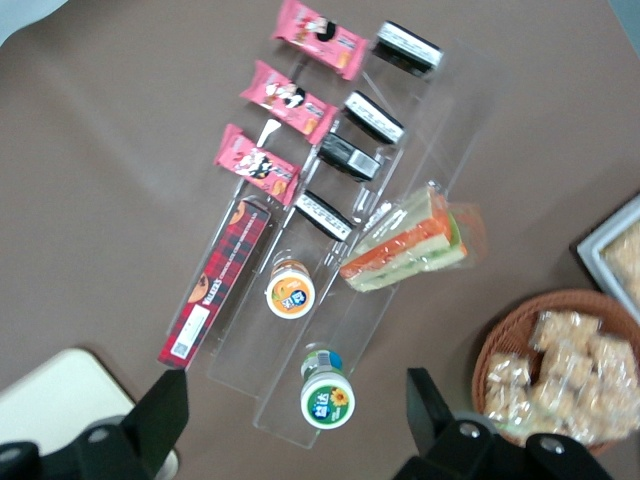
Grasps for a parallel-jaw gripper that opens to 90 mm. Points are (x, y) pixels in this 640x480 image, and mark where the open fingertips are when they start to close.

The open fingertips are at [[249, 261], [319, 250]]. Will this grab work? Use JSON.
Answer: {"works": false, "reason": "slips"}

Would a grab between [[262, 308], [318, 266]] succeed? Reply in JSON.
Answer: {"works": true}

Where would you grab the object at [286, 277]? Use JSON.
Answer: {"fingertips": [[259, 287], [322, 290]]}

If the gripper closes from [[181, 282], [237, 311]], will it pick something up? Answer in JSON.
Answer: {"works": true}

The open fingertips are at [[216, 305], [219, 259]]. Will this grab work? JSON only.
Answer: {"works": false, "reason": "too_narrow"}

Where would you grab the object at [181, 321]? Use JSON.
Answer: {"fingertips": [[196, 271], [238, 293]]}

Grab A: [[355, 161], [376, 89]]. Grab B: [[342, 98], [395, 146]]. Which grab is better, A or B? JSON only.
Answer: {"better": "B", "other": "blocked"}

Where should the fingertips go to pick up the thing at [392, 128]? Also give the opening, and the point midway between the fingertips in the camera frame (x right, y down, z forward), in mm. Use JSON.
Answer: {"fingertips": [[357, 139], [382, 105]], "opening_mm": 51, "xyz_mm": [55, -145, 469]}

